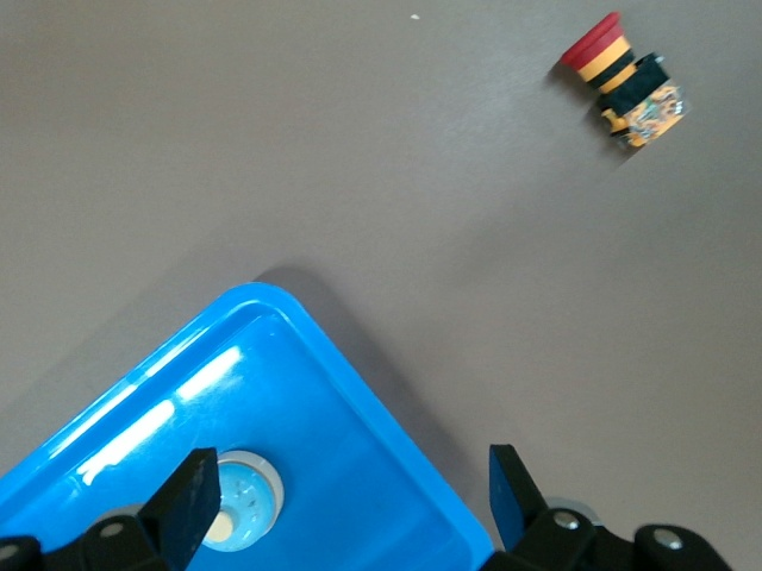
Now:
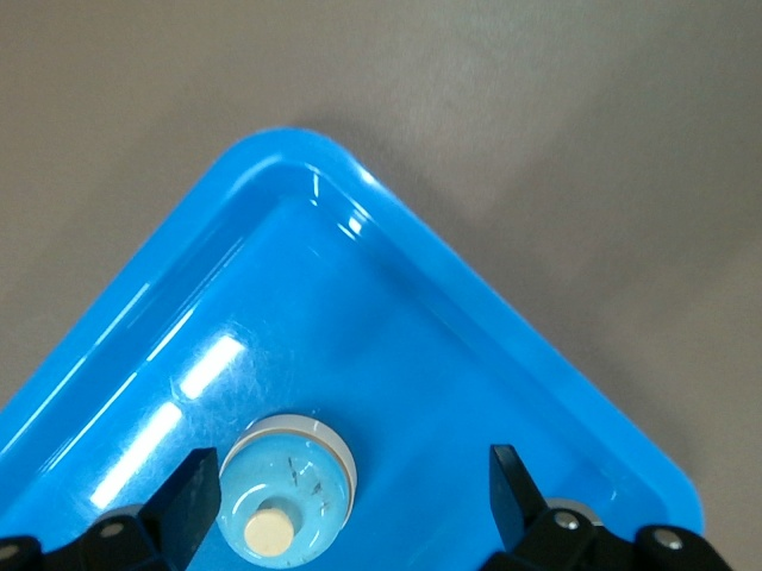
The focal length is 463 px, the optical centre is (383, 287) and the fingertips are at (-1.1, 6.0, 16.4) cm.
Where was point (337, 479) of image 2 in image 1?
[267, 499]
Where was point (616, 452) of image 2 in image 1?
[441, 508]
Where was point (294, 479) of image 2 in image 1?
[238, 495]
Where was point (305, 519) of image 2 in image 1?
[241, 522]
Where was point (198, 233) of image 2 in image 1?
[200, 338]
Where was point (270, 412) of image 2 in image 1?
[232, 447]
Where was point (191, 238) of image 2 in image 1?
[195, 340]
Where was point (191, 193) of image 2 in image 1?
[199, 314]
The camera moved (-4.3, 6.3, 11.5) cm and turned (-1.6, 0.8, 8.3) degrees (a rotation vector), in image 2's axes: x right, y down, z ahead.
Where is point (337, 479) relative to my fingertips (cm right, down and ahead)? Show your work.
Match in image 1: (267, 499)
Lens distortion: small
Without the rotation = (267, 499) rotated by (1.6, -0.8, -8.3) degrees = (292, 499)
Parallax in x = 292 - 337 = -45 px
Pixels from centre = 292 - 383 = -91 px
Depth = (focal length * move right - pixels from centre * move ahead) / parallax = (463 * (-4.3) - (-91) * 11.5) / (-45) = (-1990.9 - (-1046.5)) / (-45) = -944.4 / (-45) = 21.0 cm
Right of the camera = (x - centre x) * depth / focal length = (337 - 383) * 21.0 / 463 = -2.1 cm
Down from the camera = (y - centre y) * depth / focal length = (479 - 287) * 21.0 / 463 = 8.7 cm
From the fingertips = (right, down, depth) - fingertips = (-2.1, 8.7, 21.0) - (-1.1, 6.0, 16.4) = (-1.0, 2.7, 4.6) cm
Between the fingers? no
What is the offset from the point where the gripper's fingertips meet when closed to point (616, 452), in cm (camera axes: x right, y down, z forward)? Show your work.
Match in image 1: (441, 508)
Lens distortion: small
Without the rotation = (441, 508) rotated by (1.6, -0.8, -8.3) degrees = (464, 482)
Parallax in x = 464 - 616 = -152 px
Pixels from centre = 464 - 383 = 81 px
Depth = (focal length * move right - pixels from centre * move ahead) / parallax = (463 * (-4.3) - 81 * 11.5) / (-152) = (-1990.9 - 931.5) / (-152) = -2922.4 / (-152) = 19.2 cm
Right of the camera = (x - centre x) * depth / focal length = (616 - 383) * 19.2 / 463 = 9.7 cm
Down from the camera = (y - centre y) * depth / focal length = (452 - 287) * 19.2 / 463 = 6.8 cm
From the fingertips = (right, down, depth) - fingertips = (9.7, 6.8, 19.2) - (-1.1, 6.0, 16.4) = (10.8, 0.8, 2.8) cm
Between the fingers? no
